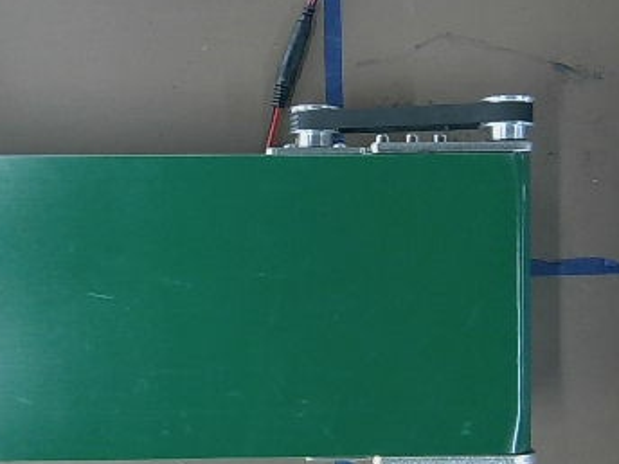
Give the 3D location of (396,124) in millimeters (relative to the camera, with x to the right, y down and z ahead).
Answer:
(44, -54, 421)

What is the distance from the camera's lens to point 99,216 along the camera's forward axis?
405 mm

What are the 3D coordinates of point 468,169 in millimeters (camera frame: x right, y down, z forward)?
(78, -30, 411)

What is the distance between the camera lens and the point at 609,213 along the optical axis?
1.588 feet

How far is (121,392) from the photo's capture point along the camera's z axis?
40.3 cm

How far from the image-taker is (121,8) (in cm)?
47.2

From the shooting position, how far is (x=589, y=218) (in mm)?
483

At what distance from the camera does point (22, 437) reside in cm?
40.0

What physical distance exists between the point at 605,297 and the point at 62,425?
30.8cm

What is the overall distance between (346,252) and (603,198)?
0.172 metres

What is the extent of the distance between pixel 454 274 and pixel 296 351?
87 mm

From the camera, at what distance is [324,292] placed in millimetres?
408

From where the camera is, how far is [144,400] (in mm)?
403

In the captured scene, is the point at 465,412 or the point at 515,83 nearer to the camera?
the point at 465,412

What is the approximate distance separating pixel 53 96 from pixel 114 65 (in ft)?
0.127

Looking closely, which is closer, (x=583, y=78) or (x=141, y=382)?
(x=141, y=382)

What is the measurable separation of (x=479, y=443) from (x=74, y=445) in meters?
0.198

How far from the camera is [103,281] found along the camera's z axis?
1.327ft

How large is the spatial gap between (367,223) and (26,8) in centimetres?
23.3

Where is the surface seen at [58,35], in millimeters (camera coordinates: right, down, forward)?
(-142, -111, 470)

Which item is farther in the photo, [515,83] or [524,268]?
[515,83]
